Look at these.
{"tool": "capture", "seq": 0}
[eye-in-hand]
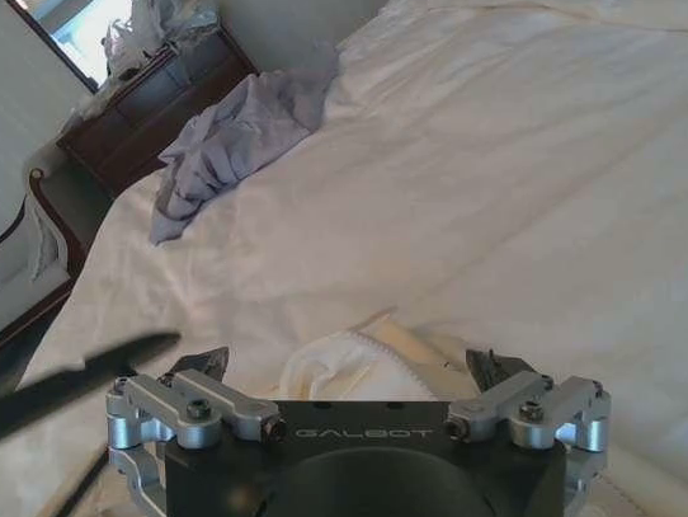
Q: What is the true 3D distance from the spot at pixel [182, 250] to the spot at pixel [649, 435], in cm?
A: Straight line: 72.6 centimetres.
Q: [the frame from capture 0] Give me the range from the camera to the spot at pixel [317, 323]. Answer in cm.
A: The depth is 48.7 centimetres.
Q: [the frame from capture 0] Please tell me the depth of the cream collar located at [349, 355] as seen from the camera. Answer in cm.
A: The camera is 29.7 centimetres from the cream collar located at [349, 355].
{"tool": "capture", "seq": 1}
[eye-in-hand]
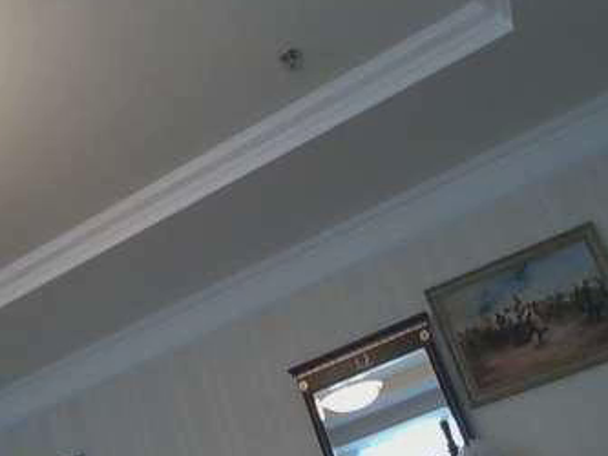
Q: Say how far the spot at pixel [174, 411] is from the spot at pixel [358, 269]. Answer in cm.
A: About 128.7 centimetres apart.
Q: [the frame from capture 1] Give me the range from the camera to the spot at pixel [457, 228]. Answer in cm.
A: 361.8 centimetres from the camera.
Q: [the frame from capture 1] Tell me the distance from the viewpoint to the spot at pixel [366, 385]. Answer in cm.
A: I'd say 350.5 centimetres.
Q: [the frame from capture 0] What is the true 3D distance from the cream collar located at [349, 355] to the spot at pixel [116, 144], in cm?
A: Best guess: 292.9 centimetres.
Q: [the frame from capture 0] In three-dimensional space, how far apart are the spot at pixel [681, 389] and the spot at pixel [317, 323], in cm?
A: Looks like 30.3 centimetres.
